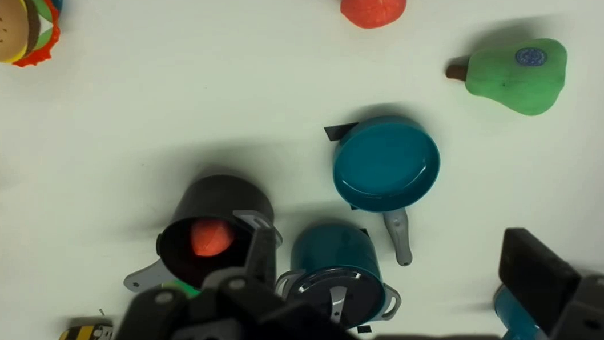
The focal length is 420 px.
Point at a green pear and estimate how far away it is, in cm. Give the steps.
Pixel: (519, 76)
Edges: (502, 45), (514, 111)
Apparent span = sqrt((514 - 502)^2 + (111 - 45)^2) = 67 px
Real span: about 6.1 cm
Depth = focal length * real span / apparent span = 420 * 6.1 / 67 = 38.2 cm
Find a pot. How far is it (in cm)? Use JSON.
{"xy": [335, 248], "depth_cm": 47.0}
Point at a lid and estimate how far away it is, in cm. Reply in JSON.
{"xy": [363, 296], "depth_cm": 47.2}
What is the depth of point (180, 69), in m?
0.405
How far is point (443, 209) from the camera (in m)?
0.511
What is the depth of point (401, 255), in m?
0.518
